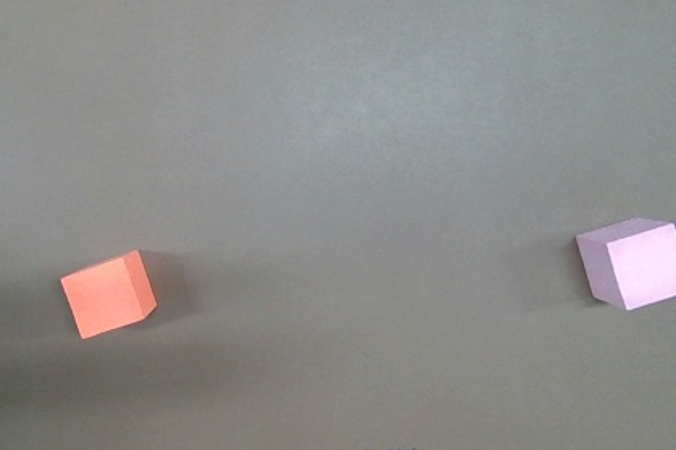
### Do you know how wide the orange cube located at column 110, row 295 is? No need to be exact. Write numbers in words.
seven centimetres

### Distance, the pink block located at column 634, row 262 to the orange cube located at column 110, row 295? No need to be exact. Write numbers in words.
forty-six centimetres

